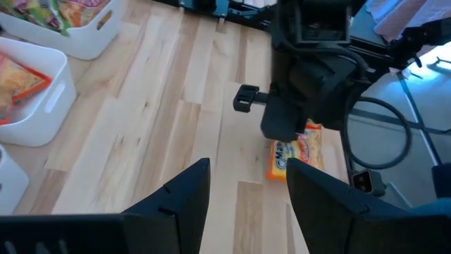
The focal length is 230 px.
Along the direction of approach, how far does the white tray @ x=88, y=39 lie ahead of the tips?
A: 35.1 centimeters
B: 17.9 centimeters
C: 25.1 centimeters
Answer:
A
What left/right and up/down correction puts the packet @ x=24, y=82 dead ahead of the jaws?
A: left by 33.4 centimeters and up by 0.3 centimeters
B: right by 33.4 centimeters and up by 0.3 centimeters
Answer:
A
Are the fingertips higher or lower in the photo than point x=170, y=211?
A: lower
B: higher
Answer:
B
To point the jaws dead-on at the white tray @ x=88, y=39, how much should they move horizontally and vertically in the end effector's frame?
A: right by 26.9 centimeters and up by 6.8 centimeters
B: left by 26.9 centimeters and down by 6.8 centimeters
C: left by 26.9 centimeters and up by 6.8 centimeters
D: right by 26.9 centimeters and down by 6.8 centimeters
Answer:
C
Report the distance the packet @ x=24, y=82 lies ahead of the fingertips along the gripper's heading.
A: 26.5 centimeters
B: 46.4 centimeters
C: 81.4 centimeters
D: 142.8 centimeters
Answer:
A
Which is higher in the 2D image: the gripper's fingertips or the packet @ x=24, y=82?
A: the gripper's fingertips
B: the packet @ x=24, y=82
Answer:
B
